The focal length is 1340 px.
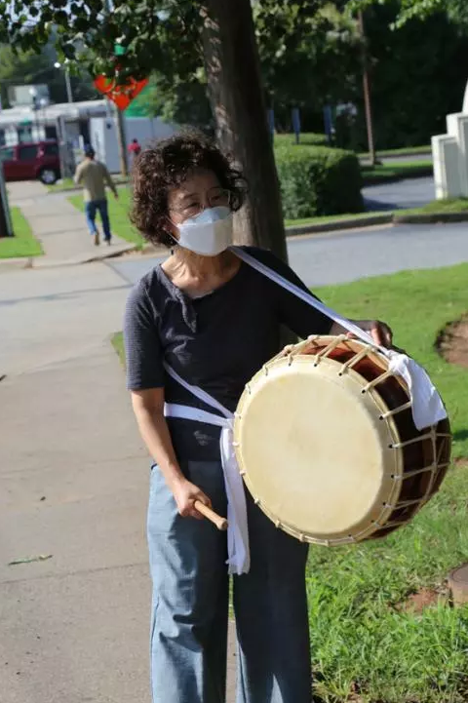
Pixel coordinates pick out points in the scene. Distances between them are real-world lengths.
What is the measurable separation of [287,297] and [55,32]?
4370 mm

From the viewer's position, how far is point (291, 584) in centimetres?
383

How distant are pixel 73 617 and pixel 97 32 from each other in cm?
326

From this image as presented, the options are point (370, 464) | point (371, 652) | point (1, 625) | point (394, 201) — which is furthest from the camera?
point (394, 201)

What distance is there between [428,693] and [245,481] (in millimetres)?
1211

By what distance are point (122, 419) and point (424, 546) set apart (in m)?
4.38

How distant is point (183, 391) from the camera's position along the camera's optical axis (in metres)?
3.82

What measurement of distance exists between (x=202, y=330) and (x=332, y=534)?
0.70 m

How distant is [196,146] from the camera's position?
3796 mm

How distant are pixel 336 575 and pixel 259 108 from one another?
99.8 inches

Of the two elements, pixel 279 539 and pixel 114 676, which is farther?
pixel 114 676

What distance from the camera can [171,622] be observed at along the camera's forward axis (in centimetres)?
379

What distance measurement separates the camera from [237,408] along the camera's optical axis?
3.72 m

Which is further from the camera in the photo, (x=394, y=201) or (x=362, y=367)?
(x=394, y=201)

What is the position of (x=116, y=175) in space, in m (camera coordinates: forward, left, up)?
(53.80, 4.70, 7.01)

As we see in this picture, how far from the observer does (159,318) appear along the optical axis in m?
3.78

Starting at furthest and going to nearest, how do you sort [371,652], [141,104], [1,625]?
[141,104] > [1,625] > [371,652]

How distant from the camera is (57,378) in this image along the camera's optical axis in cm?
1180

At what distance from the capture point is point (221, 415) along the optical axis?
3796mm

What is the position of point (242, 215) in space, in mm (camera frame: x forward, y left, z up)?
(7008, -43, 706)

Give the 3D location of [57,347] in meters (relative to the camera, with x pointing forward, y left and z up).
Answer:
(14.11, 1.87, 0.04)

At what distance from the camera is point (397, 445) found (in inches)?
131

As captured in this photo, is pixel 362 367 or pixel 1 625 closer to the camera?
pixel 362 367
